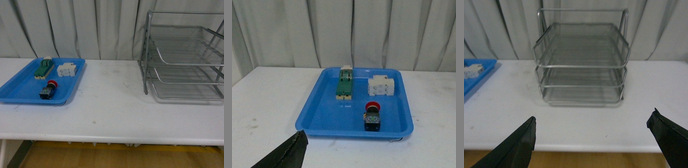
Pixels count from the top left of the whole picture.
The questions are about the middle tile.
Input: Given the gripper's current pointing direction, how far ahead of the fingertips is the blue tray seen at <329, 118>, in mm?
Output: 333 millimetres.
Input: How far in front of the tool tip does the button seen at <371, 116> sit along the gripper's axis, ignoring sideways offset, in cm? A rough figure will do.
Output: 30 centimetres.
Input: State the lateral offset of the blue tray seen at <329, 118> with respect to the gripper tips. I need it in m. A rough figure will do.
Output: Left 0.10 metres.
